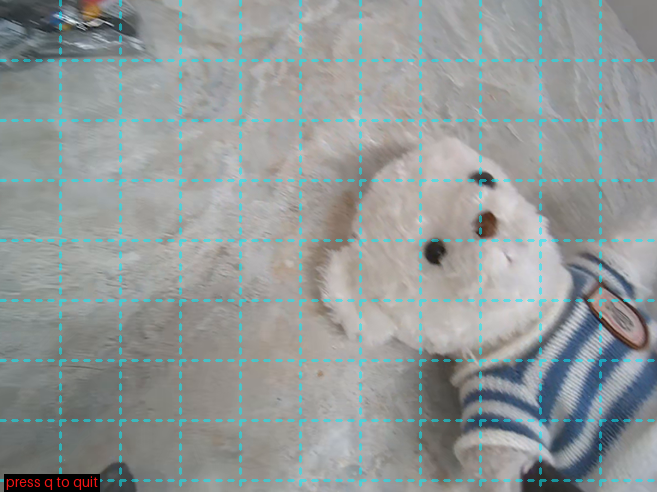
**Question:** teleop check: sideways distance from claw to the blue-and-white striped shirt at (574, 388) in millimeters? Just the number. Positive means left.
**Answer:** -133

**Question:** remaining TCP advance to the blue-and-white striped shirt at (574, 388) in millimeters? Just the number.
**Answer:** 96

